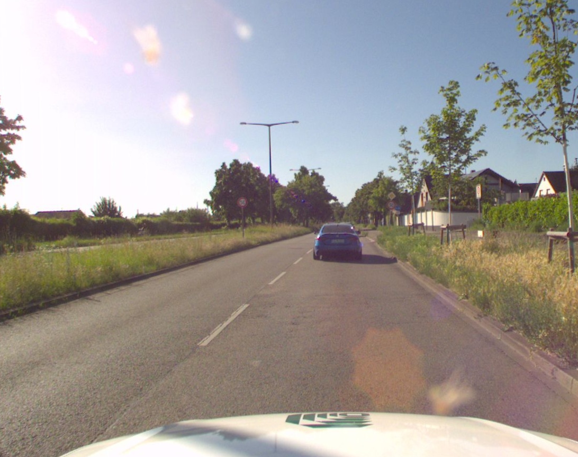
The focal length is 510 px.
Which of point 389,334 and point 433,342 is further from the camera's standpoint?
point 389,334

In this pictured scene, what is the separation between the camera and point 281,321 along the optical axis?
26.0 feet

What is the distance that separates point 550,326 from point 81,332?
6104 millimetres

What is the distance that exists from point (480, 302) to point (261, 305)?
388 centimetres

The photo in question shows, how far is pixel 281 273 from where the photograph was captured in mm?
14999

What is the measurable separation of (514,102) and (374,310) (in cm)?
431

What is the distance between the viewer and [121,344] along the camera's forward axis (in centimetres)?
665

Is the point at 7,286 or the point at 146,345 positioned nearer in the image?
the point at 146,345

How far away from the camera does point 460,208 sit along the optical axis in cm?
4531

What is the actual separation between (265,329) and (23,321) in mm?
4052

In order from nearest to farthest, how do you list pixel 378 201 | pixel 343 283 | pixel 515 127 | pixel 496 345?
pixel 496 345, pixel 515 127, pixel 343 283, pixel 378 201

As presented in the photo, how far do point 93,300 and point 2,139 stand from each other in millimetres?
36973

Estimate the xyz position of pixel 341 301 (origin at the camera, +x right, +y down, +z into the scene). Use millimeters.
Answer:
(1048, 1360, 9784)

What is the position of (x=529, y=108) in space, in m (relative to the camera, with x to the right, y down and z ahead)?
(4.38, -2.15, 8.97)

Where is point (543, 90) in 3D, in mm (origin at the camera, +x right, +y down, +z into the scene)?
(4190, -2211, 8064)

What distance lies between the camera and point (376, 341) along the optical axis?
6.40 m

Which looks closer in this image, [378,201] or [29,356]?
[29,356]

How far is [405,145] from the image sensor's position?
25261 millimetres

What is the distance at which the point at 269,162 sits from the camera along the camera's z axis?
55.1m

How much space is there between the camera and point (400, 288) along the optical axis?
36.9 feet

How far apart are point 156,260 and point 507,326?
1258 cm

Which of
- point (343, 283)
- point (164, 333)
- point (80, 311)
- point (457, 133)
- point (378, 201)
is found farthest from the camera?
point (378, 201)

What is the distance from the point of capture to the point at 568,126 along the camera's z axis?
8000 millimetres
